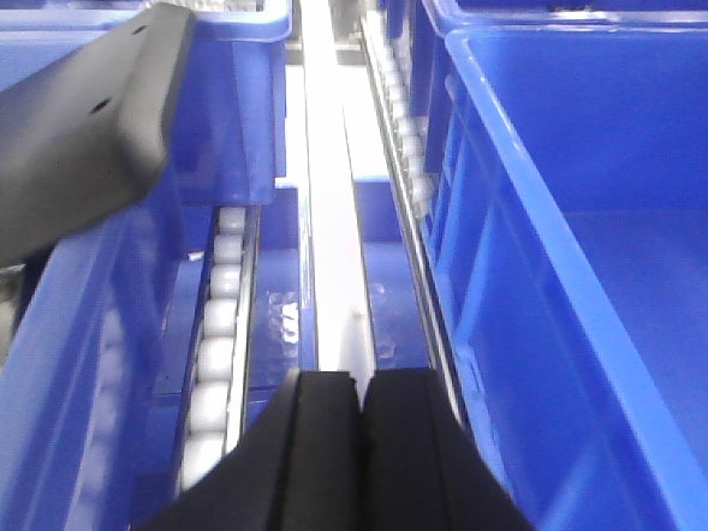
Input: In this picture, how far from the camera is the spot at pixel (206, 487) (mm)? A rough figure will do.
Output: 79 millimeters
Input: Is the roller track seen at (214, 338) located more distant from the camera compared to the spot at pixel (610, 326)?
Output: yes
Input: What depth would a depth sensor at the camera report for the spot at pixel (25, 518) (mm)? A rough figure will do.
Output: 177 millimeters
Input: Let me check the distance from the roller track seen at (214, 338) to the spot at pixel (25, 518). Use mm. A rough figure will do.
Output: 265 millimeters
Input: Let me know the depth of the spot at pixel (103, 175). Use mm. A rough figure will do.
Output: 237 millimeters
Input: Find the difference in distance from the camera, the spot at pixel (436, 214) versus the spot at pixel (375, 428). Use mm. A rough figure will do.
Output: 381 millimeters
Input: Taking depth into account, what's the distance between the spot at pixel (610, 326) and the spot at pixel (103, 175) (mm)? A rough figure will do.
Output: 202 millimeters
